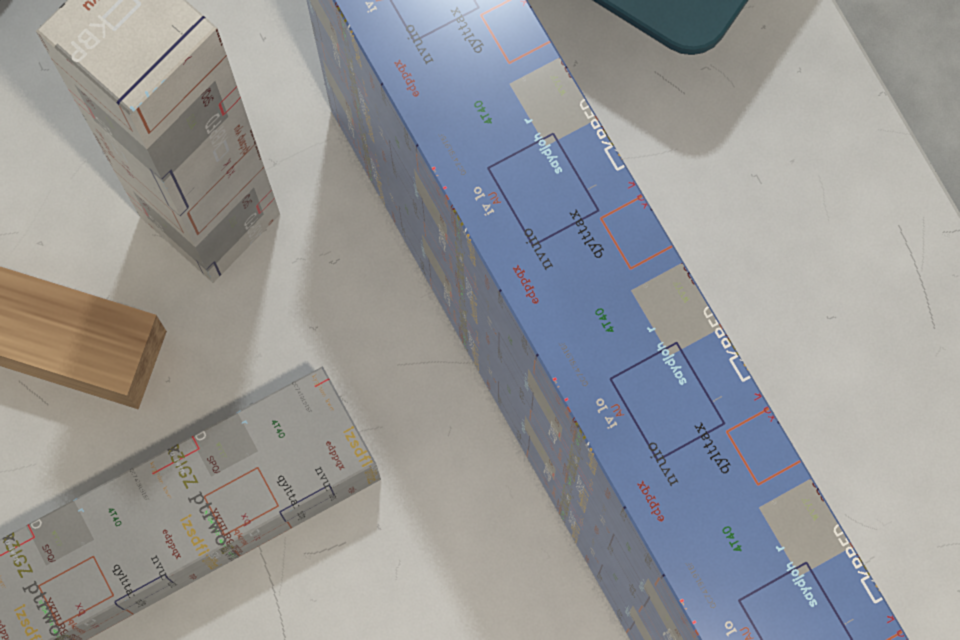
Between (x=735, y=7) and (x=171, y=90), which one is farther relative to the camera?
(x=735, y=7)

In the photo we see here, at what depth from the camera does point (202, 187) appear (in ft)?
2.594

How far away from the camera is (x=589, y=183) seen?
2.300 feet

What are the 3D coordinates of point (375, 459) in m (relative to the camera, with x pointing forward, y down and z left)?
(0.870, 0.056, 0.042)

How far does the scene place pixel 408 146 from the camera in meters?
0.724

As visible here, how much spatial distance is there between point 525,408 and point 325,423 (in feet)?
0.295

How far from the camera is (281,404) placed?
32.94 inches

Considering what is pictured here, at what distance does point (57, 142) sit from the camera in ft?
2.962

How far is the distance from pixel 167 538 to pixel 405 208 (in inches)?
6.13

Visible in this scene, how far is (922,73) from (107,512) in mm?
1164

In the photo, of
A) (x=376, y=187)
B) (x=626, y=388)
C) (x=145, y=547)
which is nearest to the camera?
(x=626, y=388)

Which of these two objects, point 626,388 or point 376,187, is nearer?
point 626,388

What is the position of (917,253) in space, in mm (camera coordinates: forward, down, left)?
(889, -27, -181)

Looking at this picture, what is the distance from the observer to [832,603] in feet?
2.192

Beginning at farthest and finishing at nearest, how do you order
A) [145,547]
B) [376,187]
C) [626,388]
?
[376,187]
[145,547]
[626,388]

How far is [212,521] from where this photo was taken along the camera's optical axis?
82.6 cm

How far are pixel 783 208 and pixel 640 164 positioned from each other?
0.062 meters

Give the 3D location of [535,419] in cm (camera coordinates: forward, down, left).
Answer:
(77.7, 3.6, -2.0)

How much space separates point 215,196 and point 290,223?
8.7 centimetres

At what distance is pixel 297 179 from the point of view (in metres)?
0.898

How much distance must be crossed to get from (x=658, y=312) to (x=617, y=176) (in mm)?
47

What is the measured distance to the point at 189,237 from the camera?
823mm
